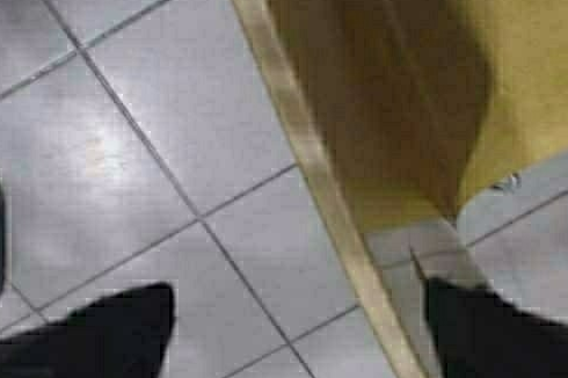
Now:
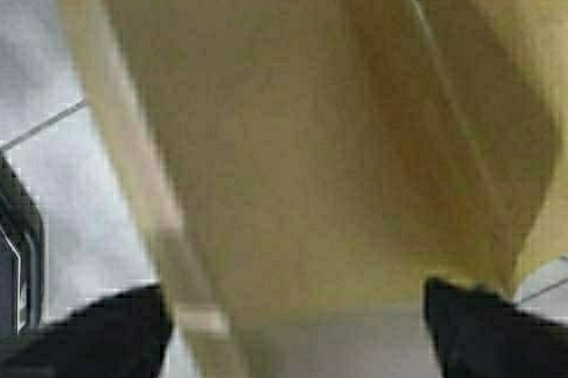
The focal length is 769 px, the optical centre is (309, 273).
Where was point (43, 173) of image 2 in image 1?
[5, 144]
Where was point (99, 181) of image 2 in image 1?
[60, 150]
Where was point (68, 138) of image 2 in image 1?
[29, 109]
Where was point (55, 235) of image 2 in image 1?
[18, 205]
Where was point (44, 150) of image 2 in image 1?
[6, 121]
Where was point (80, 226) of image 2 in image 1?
[43, 195]
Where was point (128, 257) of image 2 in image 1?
[90, 224]
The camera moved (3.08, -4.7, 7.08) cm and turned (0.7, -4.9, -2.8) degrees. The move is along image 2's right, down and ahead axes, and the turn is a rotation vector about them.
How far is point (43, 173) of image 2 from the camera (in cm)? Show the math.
Match in image 1: (5, 144)
Lens distortion: small
Corrected for the turn = (5, 144) rotated by (-0.7, 4.9, 2.8) degrees = (85, 145)
Parallax in x = 85 - 43 = 42 px
Pixels from centre = 85 - 309 = -224 px
Depth = (focal length * move right - pixels from centre * move ahead) / parallax = (769 * 3.08 - (-224) * 7.08) / 42 = (2368.52 - (-1585.92)) / 42 = 3954.44 / 42 = 94.2 cm
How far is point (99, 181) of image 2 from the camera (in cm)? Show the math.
Match in image 1: (60, 150)
Lens distortion: small
Corrected for the turn = (60, 150) rotated by (-0.7, 4.9, 2.8) degrees = (137, 152)
Parallax in x = 137 - 99 = 38 px
Pixels from centre = 137 - 309 = -172 px
Depth = (focal length * move right - pixels from centre * move ahead) / parallax = (769 * 3.08 - (-172) * 7.08) / 38 = (2368.52 - (-1217.76)) / 38 = 3586.28 / 38 = 94.4 cm
